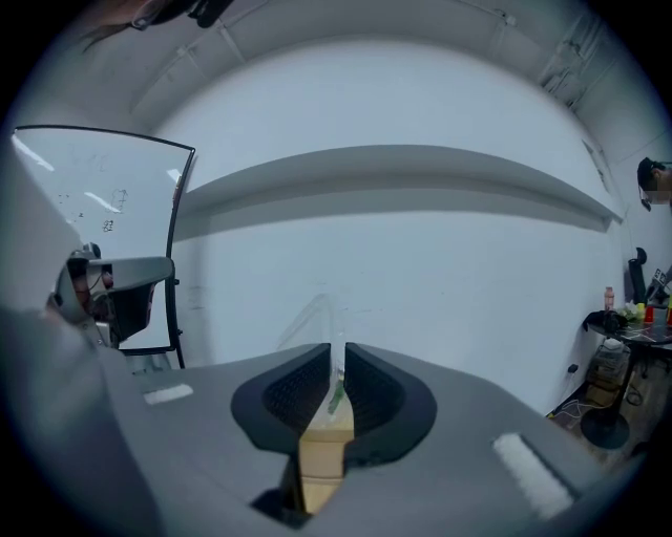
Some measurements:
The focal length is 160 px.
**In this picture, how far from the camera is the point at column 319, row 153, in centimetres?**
42.9 centimetres

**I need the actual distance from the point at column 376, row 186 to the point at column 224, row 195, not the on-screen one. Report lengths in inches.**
25.8 inches

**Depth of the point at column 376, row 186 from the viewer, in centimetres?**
55.1 centimetres

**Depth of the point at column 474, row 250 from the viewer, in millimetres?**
480 millimetres

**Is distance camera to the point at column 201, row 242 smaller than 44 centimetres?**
No

